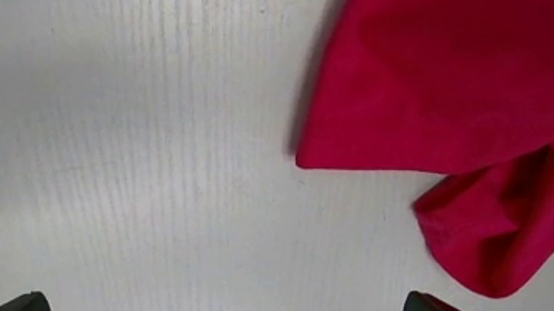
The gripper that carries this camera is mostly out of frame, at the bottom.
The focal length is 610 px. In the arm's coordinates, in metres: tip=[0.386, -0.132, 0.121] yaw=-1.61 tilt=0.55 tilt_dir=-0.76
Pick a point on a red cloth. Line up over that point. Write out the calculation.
Red cloth: at (525, 47)
Spot straight below the gripper: (124, 160)
Error right in the picture ≈ 0.159 m
Error up in the picture ≈ 0.038 m
Picture right, in the arm's axes = (cos(yaw), sin(yaw)) = (cos(-1.61), sin(-1.61)) = (-0.039, -0.999)
Picture up, in the arm's axes = (-sin(yaw), cos(yaw)) = (0.999, -0.039)
Move = error right × picture right + error up × picture up = 0.159 × (-0.039, -0.999) + 0.038 × (0.999, -0.039) = (0.032, -0.160) m
Target = tip + move = (0.386, -0.132) + (0.032, -0.160) = (0.418, -0.292) m
Length of the move = √(0.032² + (-0.160)²) = 0.163 m
Lined up already (within 0.02 m)? 0.163 ≥ 0.02, so no
